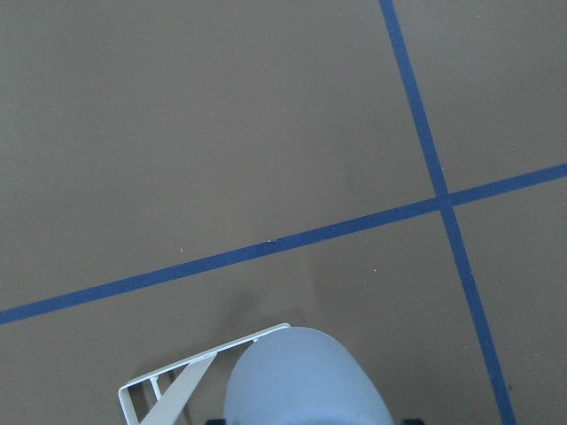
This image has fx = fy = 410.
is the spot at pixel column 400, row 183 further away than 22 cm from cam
Yes
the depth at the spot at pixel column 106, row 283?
31.5 cm
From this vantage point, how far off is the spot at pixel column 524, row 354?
30.7 cm
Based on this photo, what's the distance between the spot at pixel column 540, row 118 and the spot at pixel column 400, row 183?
12.2 cm
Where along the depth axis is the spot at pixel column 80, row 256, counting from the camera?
31.7 cm
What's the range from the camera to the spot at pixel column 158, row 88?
32.6 cm
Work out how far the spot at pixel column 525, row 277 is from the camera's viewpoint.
31.1 cm
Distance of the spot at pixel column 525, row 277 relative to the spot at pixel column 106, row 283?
31.9 cm
